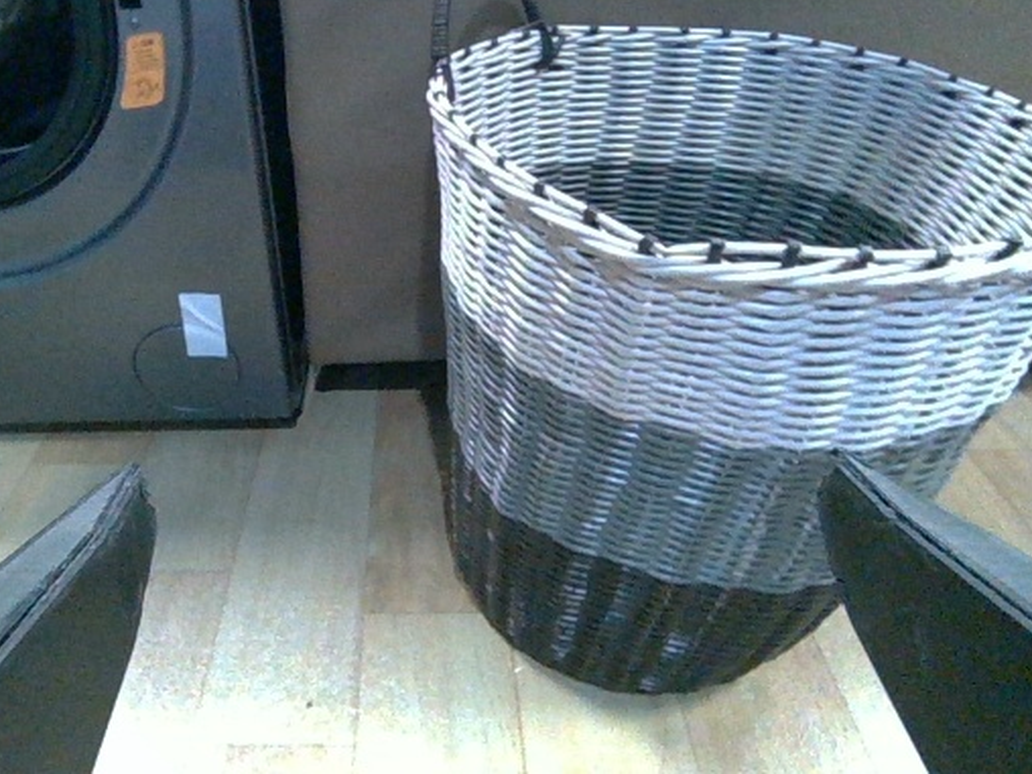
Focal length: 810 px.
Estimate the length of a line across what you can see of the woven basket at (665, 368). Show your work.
Real span: about 50.7 cm
Opposite edges: (738, 31), (738, 675)
Span in the image = 675 - 31 = 644 px
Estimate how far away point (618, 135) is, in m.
0.718
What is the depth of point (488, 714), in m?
0.632
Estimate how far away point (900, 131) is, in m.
0.632
